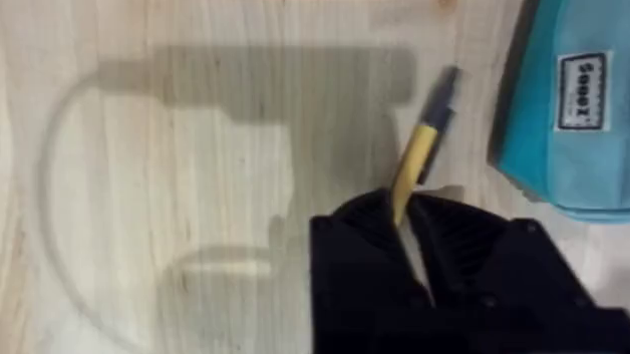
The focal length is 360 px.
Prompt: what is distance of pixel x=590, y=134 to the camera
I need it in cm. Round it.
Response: 16

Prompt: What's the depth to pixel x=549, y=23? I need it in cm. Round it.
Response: 17

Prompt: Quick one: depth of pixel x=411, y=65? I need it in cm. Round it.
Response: 19

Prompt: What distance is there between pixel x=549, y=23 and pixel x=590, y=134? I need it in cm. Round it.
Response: 6

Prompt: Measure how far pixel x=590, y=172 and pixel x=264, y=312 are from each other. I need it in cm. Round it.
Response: 18

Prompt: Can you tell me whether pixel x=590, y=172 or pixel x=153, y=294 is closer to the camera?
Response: pixel x=590, y=172

